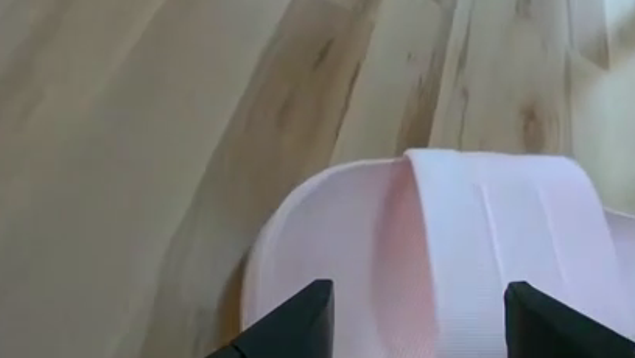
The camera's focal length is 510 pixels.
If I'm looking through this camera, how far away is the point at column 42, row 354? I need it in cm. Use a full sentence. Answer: The point at column 42, row 354 sits 15.3 cm from the camera.
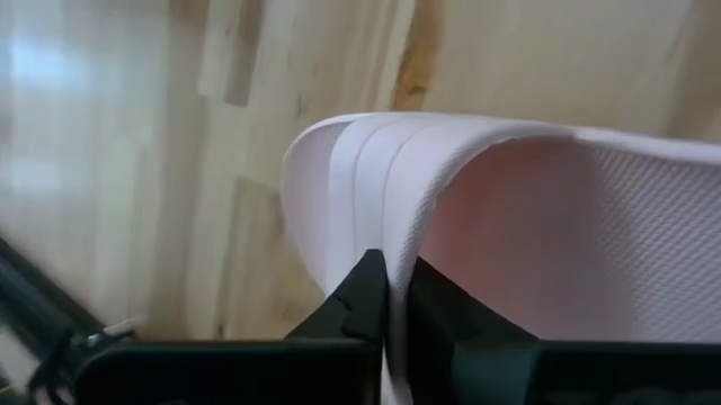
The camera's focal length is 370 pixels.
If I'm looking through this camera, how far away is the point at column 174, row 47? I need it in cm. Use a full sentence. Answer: The point at column 174, row 47 sits 24.9 cm from the camera.
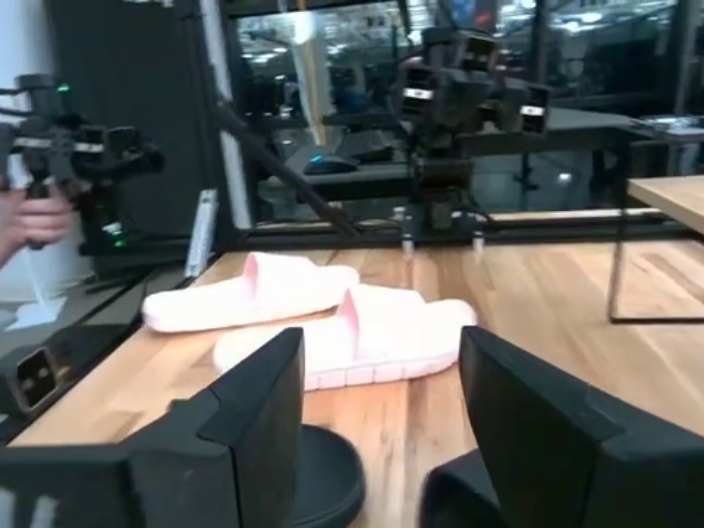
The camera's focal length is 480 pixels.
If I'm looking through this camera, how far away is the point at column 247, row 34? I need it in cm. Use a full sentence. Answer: The point at column 247, row 34 sits 337.6 cm from the camera.
